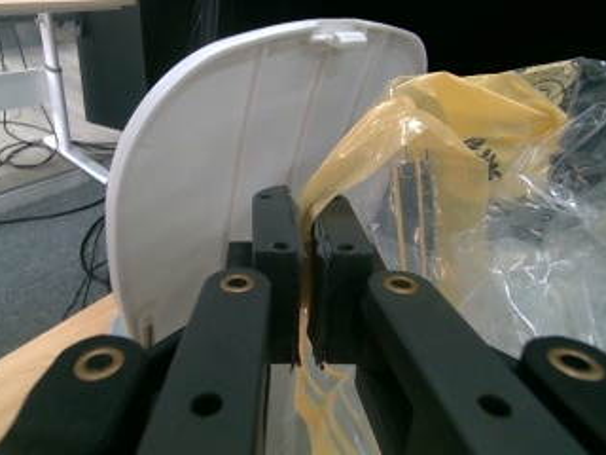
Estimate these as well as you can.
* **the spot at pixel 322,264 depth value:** 87 mm
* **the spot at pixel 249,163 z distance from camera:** 149 mm
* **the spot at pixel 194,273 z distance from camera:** 162 mm
